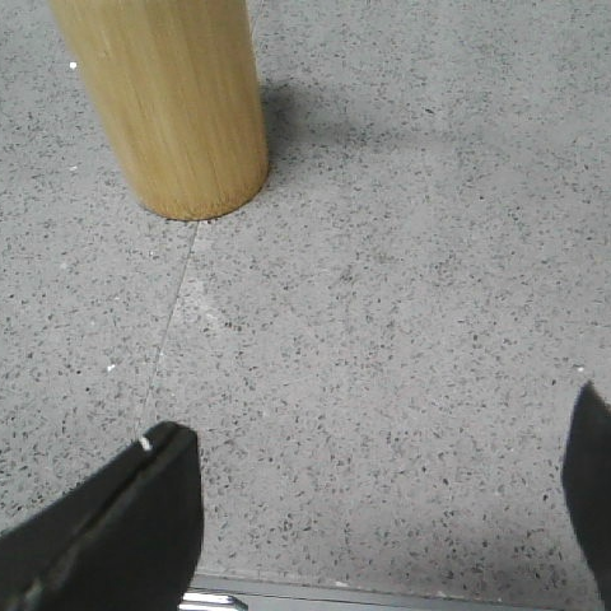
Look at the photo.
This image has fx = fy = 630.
Q: remaining gripper advance to the bamboo holder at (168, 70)? Report lengths in centimetres.
A: 17.9
Q: In the image from the wrist camera, what shift lines the gripper up on the bamboo holder? Report lengths in centimetres. Positive means left and up.
A: +8.7, +6.4
